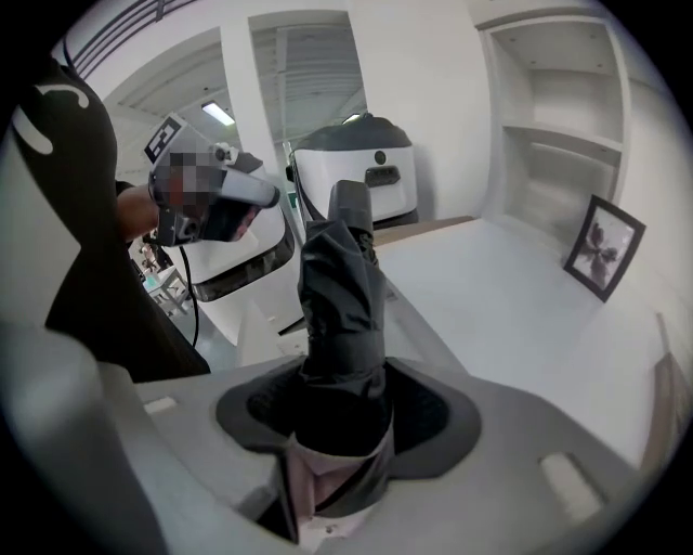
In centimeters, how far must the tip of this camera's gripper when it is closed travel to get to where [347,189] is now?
12.7

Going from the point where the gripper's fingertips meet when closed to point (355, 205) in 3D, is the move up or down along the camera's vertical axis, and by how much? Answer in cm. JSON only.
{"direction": "up", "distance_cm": 10.8}

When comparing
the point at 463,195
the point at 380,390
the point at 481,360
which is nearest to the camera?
the point at 380,390

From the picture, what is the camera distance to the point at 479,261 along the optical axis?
9.28 inches

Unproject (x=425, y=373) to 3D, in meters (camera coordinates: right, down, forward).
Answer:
(0.042, 0.053, 0.077)

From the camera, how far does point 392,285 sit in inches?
9.15

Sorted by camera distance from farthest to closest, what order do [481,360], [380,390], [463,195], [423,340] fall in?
[463,195], [423,340], [481,360], [380,390]

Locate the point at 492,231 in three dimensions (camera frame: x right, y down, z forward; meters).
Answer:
(0.343, -0.106, 0.306)

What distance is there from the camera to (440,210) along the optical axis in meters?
0.791

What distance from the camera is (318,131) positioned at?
509 mm

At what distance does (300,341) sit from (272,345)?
6.2 centimetres

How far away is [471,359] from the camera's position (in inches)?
5.08

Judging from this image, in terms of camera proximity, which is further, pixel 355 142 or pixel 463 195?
pixel 463 195

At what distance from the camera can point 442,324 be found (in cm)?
16.7

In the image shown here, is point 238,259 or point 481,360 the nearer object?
point 481,360

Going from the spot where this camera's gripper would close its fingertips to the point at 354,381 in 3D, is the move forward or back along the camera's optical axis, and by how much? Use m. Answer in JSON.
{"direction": "back", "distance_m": 0.023}

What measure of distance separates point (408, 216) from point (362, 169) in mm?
338

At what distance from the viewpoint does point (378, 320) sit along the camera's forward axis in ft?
0.315

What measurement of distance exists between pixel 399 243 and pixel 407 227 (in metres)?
0.285

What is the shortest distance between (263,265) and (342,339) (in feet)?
2.020

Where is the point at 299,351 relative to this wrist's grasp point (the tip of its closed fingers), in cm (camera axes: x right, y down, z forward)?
(-10.4, 12.0, 24.0)

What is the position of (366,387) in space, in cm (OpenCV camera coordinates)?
(1.1, 6.5, 8.4)

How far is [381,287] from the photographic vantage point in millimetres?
101

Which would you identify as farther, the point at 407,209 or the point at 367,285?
the point at 407,209

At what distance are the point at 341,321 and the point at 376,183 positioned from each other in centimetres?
65.9

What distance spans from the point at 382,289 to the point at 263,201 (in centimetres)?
14.5

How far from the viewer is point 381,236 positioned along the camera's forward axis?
0.519 metres
